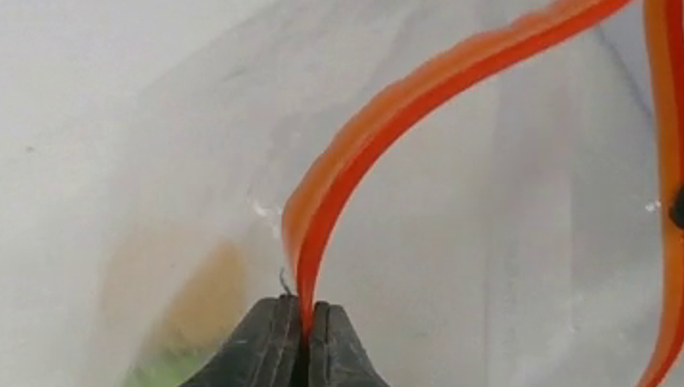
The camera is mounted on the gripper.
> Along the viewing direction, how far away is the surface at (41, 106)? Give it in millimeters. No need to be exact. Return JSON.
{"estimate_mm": 437}
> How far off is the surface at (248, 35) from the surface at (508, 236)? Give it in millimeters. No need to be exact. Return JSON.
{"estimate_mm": 183}
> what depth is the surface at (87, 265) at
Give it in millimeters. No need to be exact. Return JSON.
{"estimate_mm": 403}
